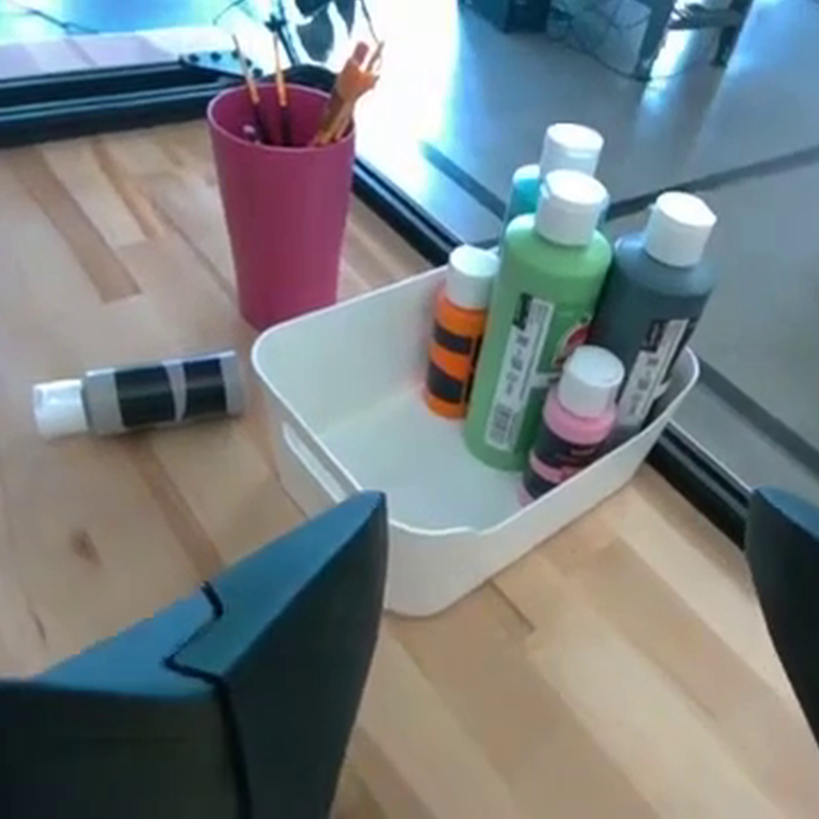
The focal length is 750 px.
What's the planar correction from the current tool axis to the magenta cup? Tell me briefly.
Just 5.3 inches to the left and 0.6 inches up.
Find: distance between gripper tips and the white tray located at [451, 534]. Tell me briefly.
My estimate: 7.4 inches.
20 inches forward along the gripper axis — would that still leave it short of the magenta cup? True or false?
false
